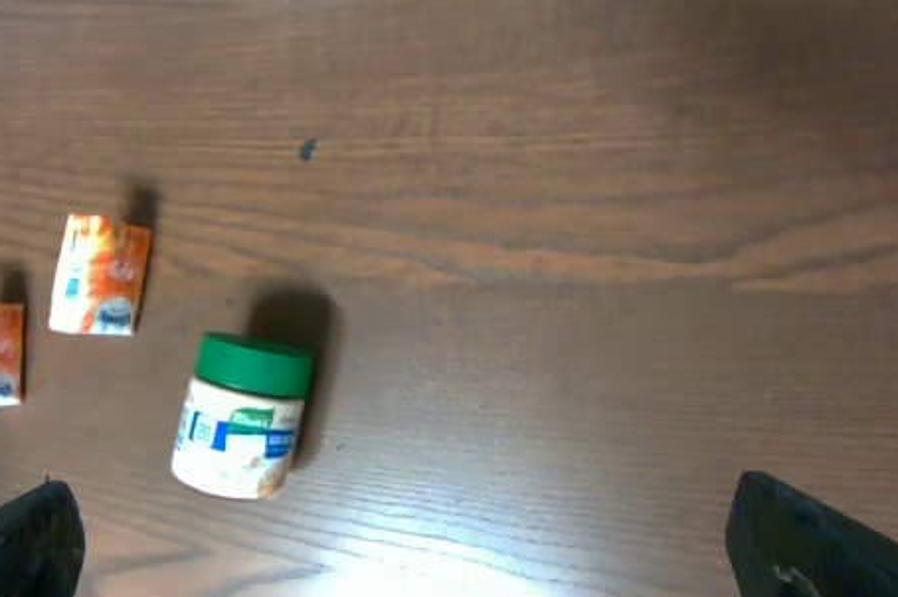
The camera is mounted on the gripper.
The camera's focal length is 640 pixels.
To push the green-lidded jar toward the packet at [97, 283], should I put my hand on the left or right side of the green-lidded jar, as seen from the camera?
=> right
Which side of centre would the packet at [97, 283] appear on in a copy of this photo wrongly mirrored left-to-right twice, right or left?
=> left
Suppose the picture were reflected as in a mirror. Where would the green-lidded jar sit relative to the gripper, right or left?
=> right
